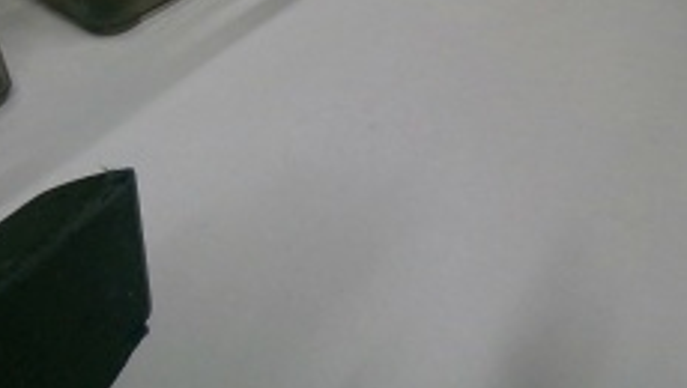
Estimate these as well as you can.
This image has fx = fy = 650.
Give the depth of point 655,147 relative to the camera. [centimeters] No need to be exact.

roughly 21 centimeters

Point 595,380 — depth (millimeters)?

roughly 154 millimeters

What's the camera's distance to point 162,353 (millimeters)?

roughly 152 millimeters

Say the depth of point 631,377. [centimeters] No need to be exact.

roughly 15 centimeters

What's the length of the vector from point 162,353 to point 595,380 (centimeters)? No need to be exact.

roughly 10 centimeters

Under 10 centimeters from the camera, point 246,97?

no

